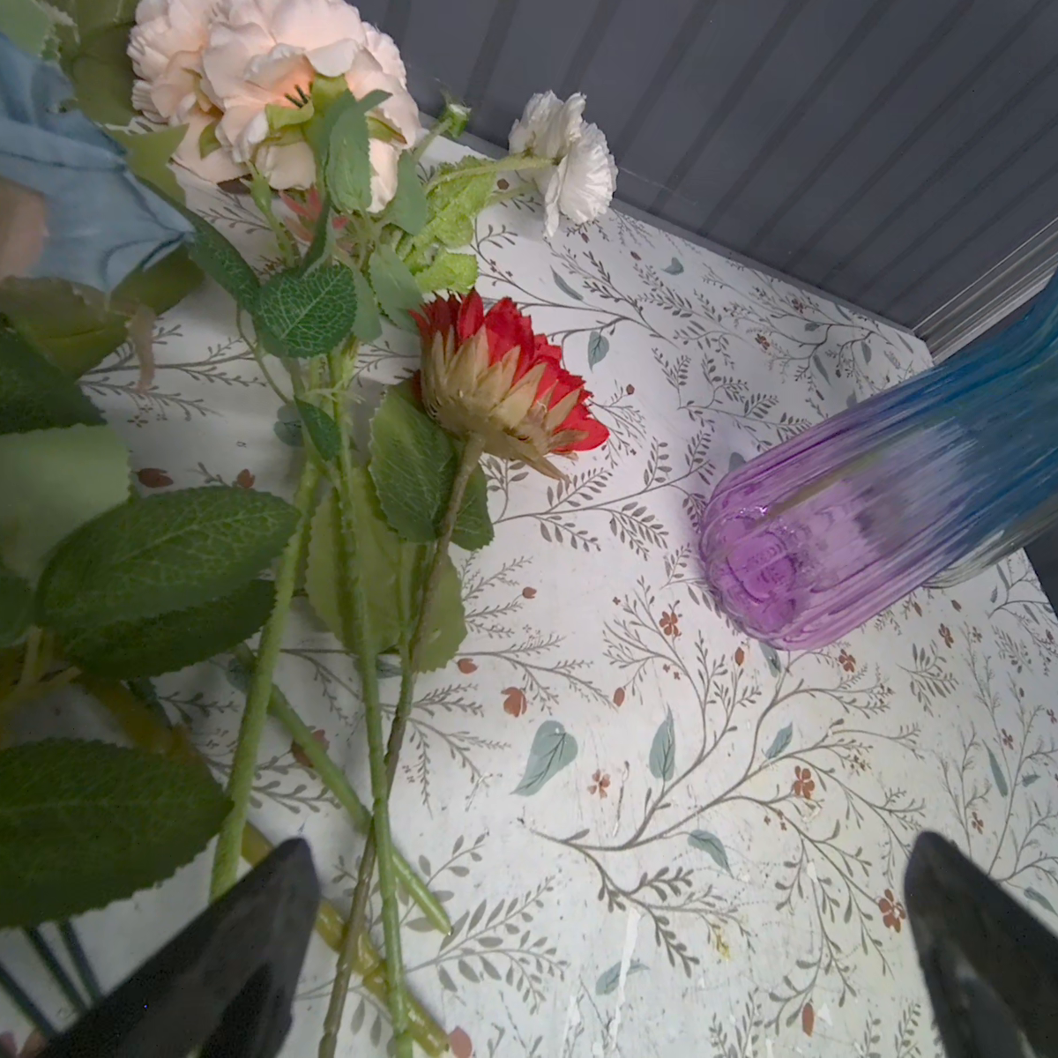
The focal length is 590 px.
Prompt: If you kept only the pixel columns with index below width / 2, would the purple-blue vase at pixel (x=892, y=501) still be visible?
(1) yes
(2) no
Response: (2)

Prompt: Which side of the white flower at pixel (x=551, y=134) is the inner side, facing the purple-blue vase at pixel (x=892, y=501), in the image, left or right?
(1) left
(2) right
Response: (2)

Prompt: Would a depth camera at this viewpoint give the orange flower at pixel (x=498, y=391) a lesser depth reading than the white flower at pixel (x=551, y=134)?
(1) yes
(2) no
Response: (1)

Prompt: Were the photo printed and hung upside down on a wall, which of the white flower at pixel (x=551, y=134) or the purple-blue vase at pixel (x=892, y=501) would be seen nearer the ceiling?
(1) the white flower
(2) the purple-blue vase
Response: (2)

